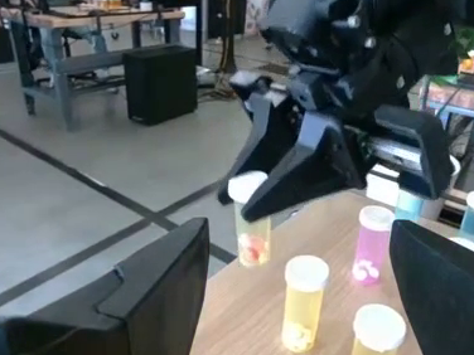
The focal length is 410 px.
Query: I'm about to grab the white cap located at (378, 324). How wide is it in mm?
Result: 26
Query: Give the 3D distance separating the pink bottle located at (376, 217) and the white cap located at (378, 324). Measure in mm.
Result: 113
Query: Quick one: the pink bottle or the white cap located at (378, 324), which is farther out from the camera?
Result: pink bottle
